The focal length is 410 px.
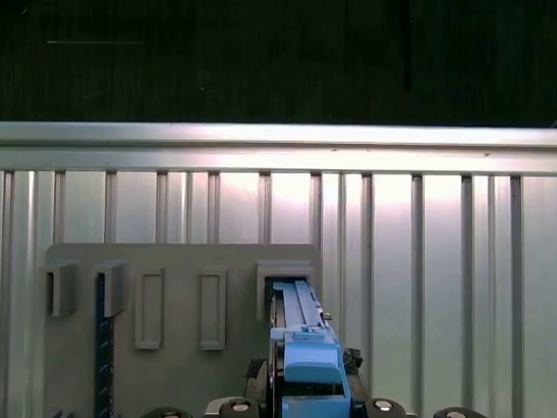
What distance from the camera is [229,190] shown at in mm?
312

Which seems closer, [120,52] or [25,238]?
[25,238]

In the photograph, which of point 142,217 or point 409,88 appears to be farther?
point 409,88

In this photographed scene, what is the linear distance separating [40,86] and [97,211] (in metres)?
1.009

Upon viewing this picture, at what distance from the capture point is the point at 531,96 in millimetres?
1158

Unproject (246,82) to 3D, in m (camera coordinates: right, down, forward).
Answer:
(-0.087, -0.351, 1.116)

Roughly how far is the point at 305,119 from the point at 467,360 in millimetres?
888

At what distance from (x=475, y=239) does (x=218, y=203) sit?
7.99 inches

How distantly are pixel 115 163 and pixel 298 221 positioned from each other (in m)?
0.148

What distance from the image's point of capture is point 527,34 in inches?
46.01

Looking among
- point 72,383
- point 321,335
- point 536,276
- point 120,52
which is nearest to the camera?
point 321,335

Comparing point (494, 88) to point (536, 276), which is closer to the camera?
point (536, 276)

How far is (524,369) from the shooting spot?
0.315 m

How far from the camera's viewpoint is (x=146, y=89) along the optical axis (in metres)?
1.107

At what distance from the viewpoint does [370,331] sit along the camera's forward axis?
31.2 centimetres

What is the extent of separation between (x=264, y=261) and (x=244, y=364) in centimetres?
7.8

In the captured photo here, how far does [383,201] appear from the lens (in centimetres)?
31.6

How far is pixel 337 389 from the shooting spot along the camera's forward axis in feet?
0.428

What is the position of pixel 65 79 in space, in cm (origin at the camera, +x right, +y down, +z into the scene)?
(-58.8, -35.9, 110.3)

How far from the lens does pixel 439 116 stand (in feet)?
3.735

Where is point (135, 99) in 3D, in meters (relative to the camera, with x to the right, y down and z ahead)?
(-0.393, -0.302, 1.106)

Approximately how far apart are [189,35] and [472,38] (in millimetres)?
811

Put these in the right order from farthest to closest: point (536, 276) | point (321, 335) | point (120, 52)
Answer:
point (120, 52), point (536, 276), point (321, 335)
